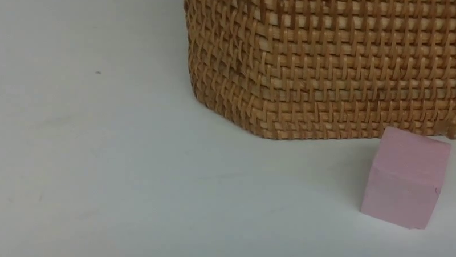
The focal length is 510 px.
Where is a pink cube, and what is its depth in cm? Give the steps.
Position in the image: (410, 159)
Edge pixels: (393, 222), (418, 135)
Apparent span = sqrt((418 - 393)^2 + (222 - 135)^2) = 91 px
Real span: about 4.6 cm
Depth = focal length * real span / apparent span = 510 * 4.6 / 91 = 25.8 cm
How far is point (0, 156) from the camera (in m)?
0.275
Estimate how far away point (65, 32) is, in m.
0.362
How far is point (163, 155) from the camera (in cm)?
28.7
